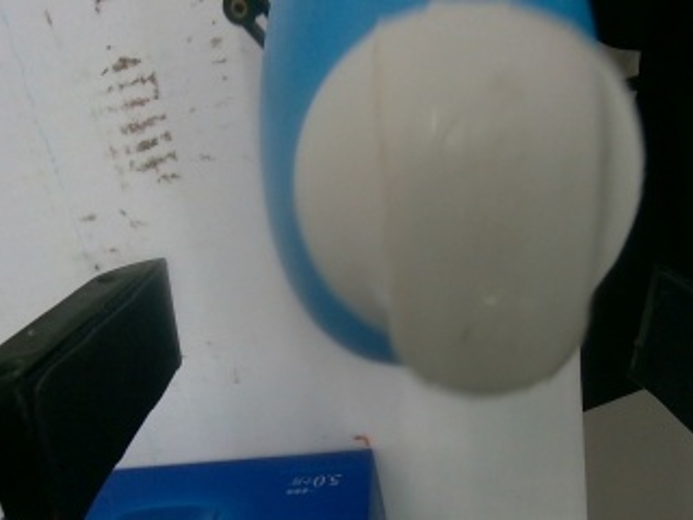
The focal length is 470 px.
Question: Is the surface at (x=126, y=29) in front of the surface at (x=278, y=384), as seen from the camera? Answer yes or no.
Answer: Yes

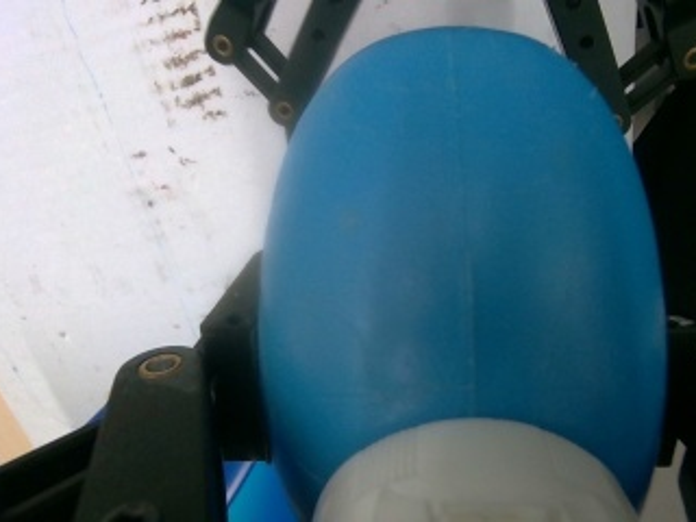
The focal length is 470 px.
Question: Is the surface at (x=66, y=194) in front of the surface at (x=418, y=409), as seen from the camera? Answer yes or no.
Answer: No

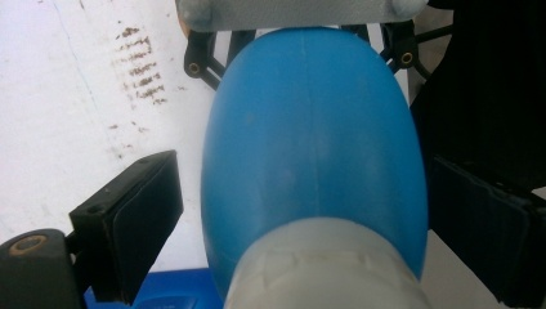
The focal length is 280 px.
Question: Is the surface at (x=85, y=31) in front of the bottle at (x=316, y=147), as seen from the camera? Answer yes or no.
Answer: No

